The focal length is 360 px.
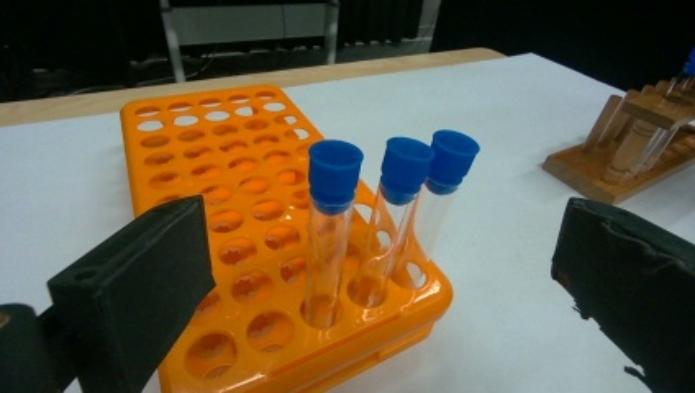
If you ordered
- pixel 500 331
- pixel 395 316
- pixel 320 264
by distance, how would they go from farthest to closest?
pixel 500 331 > pixel 395 316 > pixel 320 264

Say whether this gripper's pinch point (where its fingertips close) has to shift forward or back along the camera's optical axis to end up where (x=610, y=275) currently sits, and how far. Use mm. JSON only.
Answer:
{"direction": "back", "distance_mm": 43}

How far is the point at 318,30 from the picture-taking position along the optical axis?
1812 millimetres

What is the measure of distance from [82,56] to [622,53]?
1.890m

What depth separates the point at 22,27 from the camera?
1478mm

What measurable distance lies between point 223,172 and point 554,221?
0.254 metres

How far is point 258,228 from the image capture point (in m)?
0.182

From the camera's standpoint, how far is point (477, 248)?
0.254m

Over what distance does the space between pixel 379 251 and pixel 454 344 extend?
92 millimetres

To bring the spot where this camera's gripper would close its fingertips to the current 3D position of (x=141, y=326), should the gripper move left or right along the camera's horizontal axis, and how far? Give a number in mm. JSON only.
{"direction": "left", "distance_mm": 46}

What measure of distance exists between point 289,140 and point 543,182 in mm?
235

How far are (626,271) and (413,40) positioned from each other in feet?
9.344

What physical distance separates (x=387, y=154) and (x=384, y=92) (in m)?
0.346

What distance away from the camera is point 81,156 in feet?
0.947

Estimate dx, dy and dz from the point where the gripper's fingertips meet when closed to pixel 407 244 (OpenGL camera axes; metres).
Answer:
(0.015, -0.012, -0.036)

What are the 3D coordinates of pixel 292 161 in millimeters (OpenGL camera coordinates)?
(-35, 23, -228)

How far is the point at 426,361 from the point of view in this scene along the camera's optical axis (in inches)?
7.37

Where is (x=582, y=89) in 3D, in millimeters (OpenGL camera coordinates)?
(347, 160, -522)

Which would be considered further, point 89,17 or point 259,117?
point 89,17

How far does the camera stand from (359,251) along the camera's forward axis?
0.177 metres

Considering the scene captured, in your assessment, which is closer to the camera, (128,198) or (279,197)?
(279,197)

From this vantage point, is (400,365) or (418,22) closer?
(400,365)

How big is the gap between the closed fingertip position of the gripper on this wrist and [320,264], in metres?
0.029

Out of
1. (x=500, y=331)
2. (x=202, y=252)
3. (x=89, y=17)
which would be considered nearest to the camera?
(x=202, y=252)

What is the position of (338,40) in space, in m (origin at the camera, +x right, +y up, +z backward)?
(-0.061, 1.028, -2.318)

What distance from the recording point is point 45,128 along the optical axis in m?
0.313

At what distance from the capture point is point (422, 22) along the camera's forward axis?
255.9 cm
